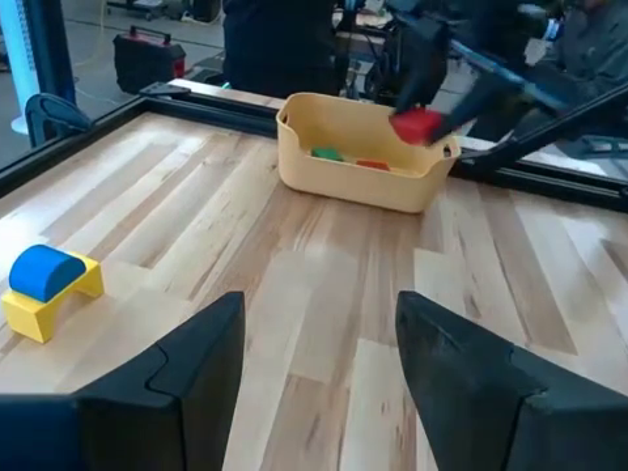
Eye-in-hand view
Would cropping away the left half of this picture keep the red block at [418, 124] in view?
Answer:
yes
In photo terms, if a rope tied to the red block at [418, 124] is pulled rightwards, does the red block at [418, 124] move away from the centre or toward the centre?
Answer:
away from the centre
